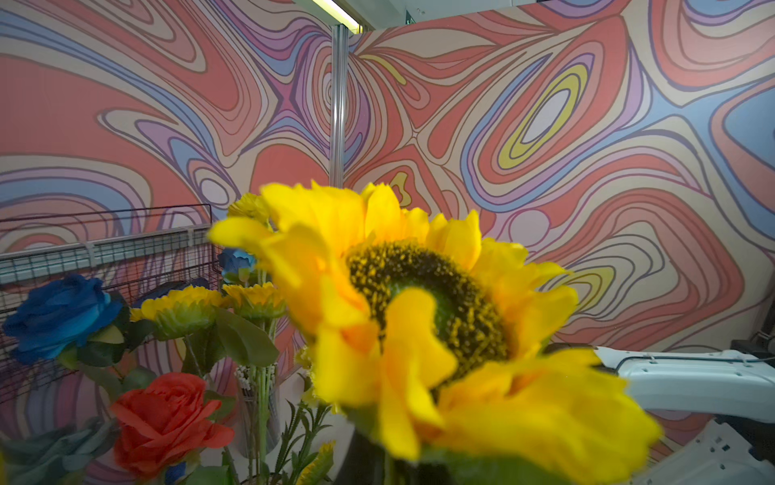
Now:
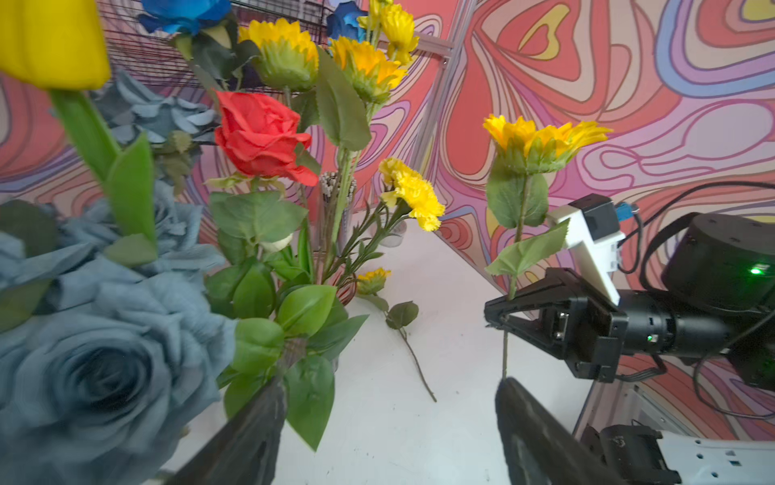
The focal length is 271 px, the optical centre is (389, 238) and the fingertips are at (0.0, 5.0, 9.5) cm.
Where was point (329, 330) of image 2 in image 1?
out of view
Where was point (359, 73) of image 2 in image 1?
[256, 306]
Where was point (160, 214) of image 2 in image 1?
out of view
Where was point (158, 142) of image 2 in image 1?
out of view
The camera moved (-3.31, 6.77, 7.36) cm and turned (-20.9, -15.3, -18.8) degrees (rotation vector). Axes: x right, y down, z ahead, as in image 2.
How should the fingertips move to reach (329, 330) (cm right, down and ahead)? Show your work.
Match in image 1: out of view, so can't triangulate
Depth by eye ≈ 21.7 cm
Right of the camera ≈ -4.8 cm
Down from the camera ≈ 6.9 cm
From the fingertips = (right, down, depth) − fingertips = (-4.8, 6.9, 21.7) − (0.0, 5.0, 9.5) = (-4.8, 1.9, 12.2) cm
If I closed now, would that point be between the fingertips? no
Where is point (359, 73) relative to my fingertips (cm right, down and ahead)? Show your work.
Match in image 1: (256, 306)
Lens distortion: small, but non-square pixels can throw off triangulation
Depth by eye ≈ 26.8 cm
Right of the camera ≈ -2.9 cm
Down from the camera ≈ -15.3 cm
From the fingertips = (right, down, depth) − fingertips = (-2.9, -15.3, 26.8) − (0.0, 5.0, 9.5) = (-2.9, -20.3, 17.3) cm
If I closed now, would that point be between the fingertips? no
